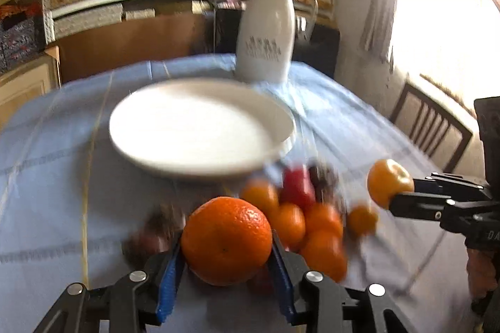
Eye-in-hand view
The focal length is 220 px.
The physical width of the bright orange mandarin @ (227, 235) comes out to 0.042 metres.
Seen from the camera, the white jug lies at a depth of 0.395 metres.
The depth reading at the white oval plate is 0.301 metres.
